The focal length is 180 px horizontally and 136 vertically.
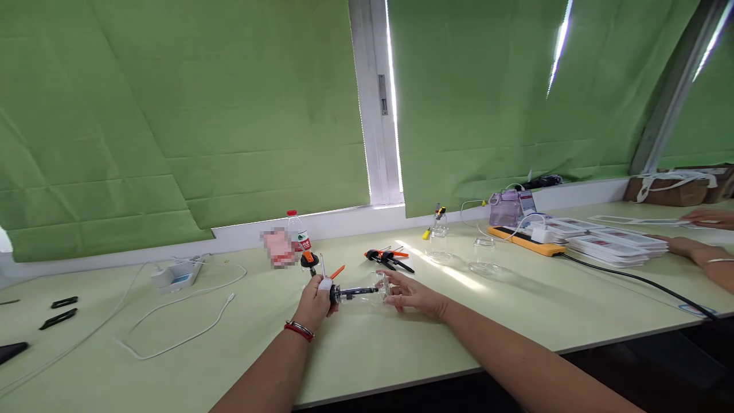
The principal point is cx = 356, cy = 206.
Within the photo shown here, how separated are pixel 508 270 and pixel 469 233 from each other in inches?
10.97

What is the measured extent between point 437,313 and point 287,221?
526mm

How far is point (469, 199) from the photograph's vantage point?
869 millimetres

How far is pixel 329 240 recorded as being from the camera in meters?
0.823

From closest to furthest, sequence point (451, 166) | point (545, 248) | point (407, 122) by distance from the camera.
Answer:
point (545, 248)
point (407, 122)
point (451, 166)

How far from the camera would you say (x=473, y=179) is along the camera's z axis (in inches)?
34.16

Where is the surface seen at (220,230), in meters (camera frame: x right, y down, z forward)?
(-0.563, 0.134, 0.760)

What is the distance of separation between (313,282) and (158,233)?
0.812 metres

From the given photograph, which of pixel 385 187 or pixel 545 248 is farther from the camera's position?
pixel 385 187

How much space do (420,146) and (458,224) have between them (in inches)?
19.18

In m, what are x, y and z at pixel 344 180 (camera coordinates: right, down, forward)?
(-0.051, -0.147, 0.772)

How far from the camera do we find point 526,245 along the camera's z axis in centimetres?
58.3

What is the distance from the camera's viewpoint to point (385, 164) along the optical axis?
825 millimetres

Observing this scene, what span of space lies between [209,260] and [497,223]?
1.206 meters

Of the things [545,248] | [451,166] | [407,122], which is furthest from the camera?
[451,166]

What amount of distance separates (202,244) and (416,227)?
3.118ft

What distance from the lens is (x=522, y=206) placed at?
2.840ft

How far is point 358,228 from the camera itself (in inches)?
32.17

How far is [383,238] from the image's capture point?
0.801m

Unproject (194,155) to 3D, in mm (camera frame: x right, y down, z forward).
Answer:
(-558, -231, 630)

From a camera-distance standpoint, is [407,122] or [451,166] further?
[451,166]

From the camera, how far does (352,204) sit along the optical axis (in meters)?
0.827
